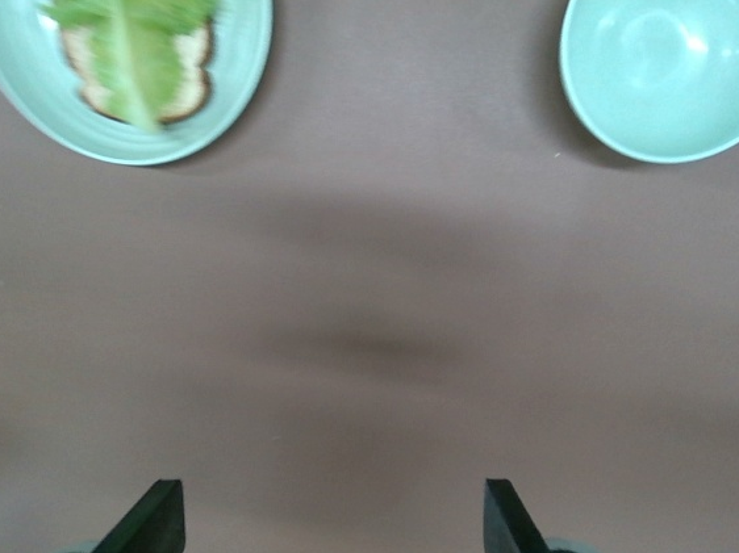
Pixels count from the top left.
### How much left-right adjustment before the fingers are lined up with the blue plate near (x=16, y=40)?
Left: 229 mm

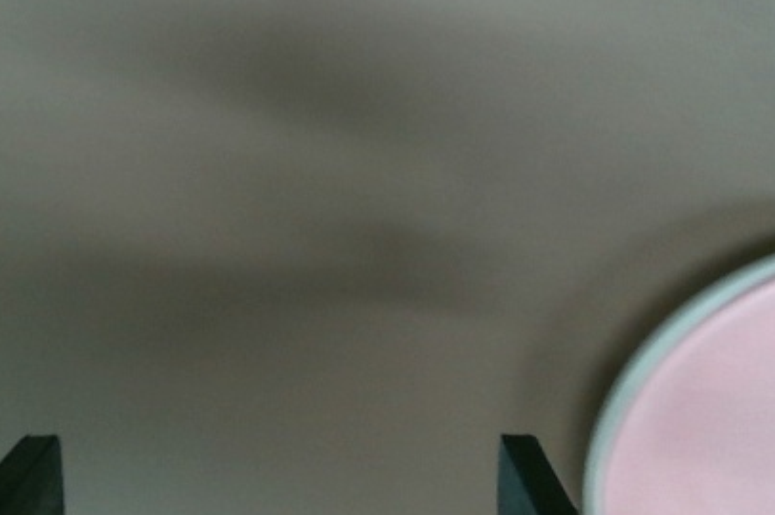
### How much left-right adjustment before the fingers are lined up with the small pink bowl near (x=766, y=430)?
Right: 187 mm

